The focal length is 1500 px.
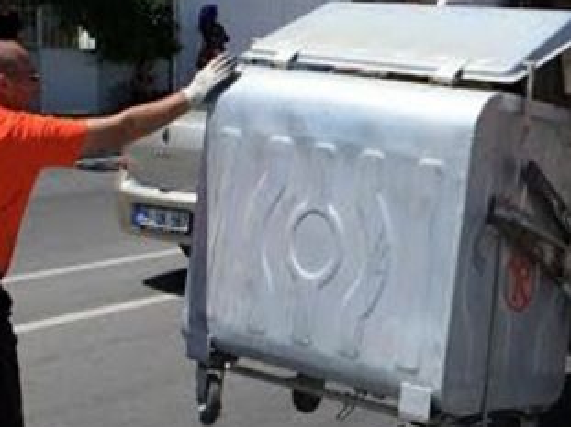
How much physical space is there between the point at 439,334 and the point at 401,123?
652 millimetres

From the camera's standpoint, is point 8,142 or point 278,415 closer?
point 8,142

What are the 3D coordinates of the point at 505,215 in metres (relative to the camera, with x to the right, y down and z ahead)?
(0.67, 0.01, 4.57)

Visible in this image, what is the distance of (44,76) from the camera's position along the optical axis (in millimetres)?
23080

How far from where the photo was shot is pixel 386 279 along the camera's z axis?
4592mm

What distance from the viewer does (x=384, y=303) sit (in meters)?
4.59

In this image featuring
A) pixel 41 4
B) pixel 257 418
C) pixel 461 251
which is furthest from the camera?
pixel 41 4

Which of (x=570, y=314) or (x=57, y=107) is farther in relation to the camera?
(x=57, y=107)

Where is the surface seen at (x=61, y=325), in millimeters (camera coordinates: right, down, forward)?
(-1271, 640, 8731)

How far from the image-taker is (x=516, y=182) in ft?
15.3

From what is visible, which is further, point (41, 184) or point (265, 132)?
point (41, 184)

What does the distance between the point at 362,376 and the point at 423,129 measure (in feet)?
2.62

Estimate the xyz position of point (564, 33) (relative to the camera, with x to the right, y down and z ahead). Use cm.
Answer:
(90, -58, 480)

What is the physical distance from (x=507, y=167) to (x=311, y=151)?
2.06ft

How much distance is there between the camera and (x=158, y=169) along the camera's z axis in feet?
31.3

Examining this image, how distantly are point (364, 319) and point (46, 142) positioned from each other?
3.69ft

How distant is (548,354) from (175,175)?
4.85 meters

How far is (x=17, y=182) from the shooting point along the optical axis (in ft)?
15.5

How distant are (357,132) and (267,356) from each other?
2.74ft

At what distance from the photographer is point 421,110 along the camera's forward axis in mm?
4542

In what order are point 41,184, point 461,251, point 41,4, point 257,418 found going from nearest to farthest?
point 461,251, point 257,418, point 41,184, point 41,4

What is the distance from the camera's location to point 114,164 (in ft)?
60.4

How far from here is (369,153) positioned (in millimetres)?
4627
